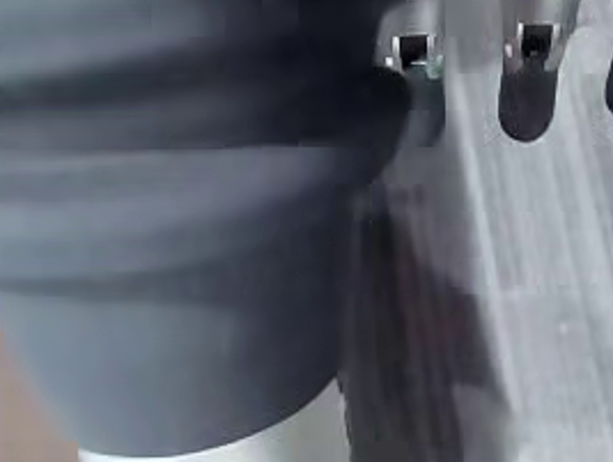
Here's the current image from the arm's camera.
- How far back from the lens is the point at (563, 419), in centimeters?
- 57.4cm from the camera.
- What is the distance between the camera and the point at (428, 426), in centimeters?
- Roughly 63.3cm.
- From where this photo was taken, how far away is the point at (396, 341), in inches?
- 26.5in, roughly.
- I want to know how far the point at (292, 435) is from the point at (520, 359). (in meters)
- Estimated: 0.572m.
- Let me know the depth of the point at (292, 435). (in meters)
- The camera is 0.079m from the point at (292, 435).
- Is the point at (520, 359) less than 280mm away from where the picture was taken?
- No.
